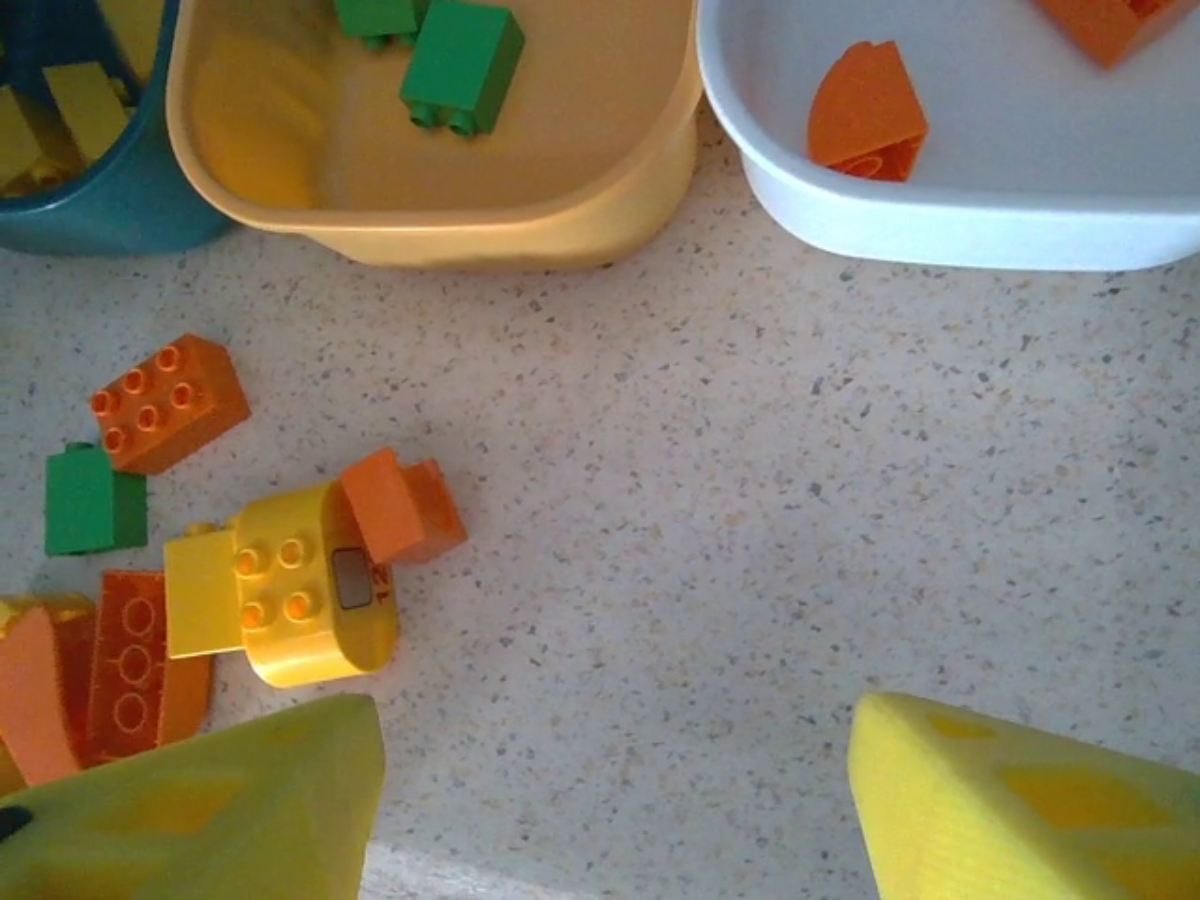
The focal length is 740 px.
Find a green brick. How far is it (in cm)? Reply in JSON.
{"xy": [94, 501], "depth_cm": 26.9}
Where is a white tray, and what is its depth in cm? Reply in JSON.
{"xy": [1060, 164], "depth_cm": 21.5}
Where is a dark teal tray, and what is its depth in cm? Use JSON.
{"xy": [132, 205], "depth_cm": 24.5}
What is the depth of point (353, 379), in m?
0.267
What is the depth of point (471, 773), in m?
0.238
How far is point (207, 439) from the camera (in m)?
0.275
